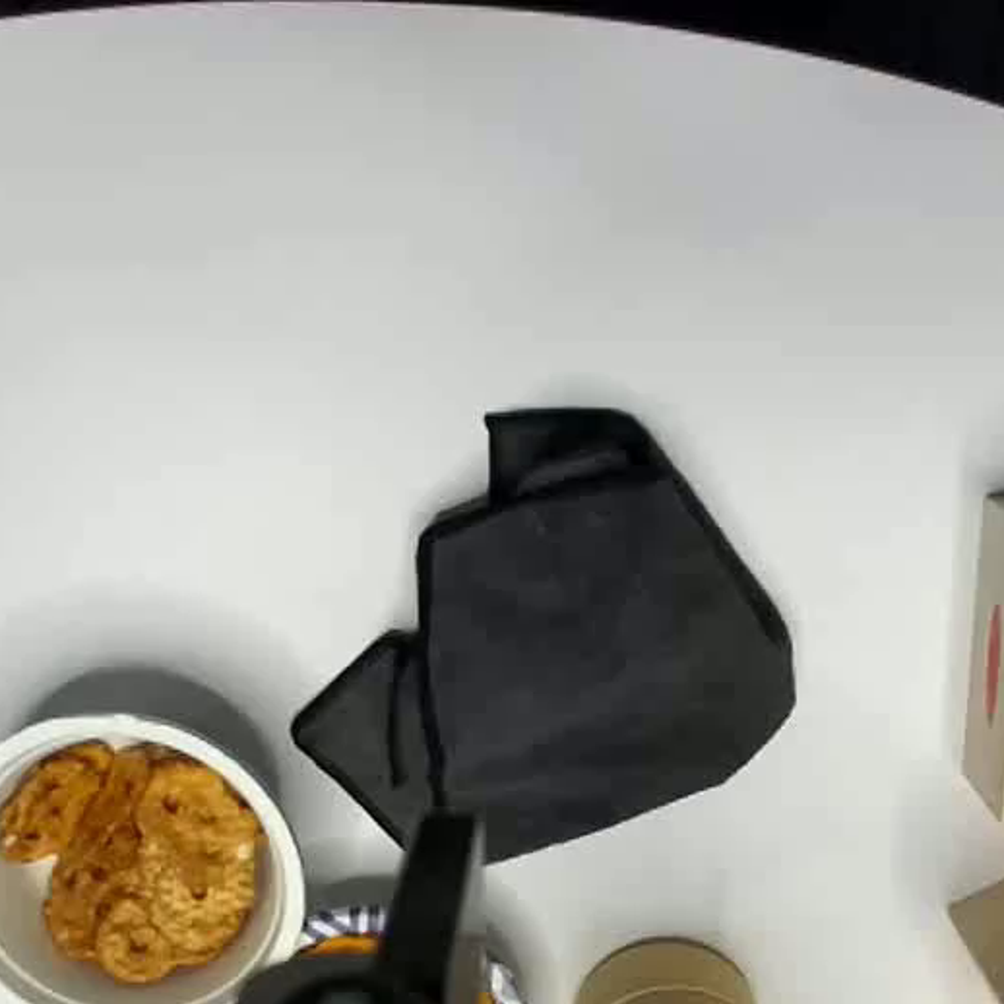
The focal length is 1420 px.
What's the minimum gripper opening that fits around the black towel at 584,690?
207 mm
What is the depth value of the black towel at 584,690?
607 mm
